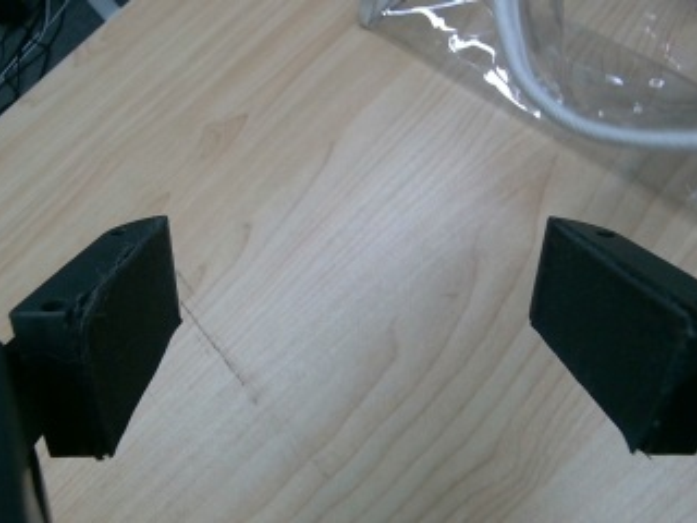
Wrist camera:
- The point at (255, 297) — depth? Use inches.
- 9.3 in
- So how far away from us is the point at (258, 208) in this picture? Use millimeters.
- 257 mm
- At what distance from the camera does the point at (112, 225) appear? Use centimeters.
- 28.1 cm
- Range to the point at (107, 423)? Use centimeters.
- 7.1 cm
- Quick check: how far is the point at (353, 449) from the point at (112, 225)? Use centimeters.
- 19.6 cm
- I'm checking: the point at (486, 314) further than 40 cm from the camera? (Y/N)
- N
